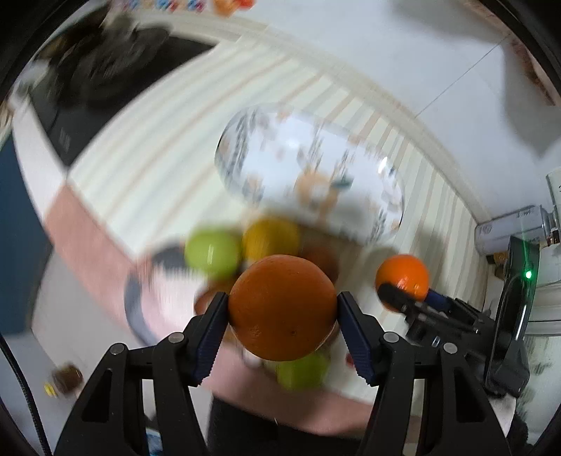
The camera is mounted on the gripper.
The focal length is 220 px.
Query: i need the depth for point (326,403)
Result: About 8.9 in from the camera.
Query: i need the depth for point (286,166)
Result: About 10.5 in from the camera.
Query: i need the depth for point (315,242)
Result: About 10.4 in from the camera.
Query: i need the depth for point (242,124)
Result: About 10.0 in from the camera.
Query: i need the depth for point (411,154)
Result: About 13.4 in from the camera.
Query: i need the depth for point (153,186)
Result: About 9.2 in from the camera.
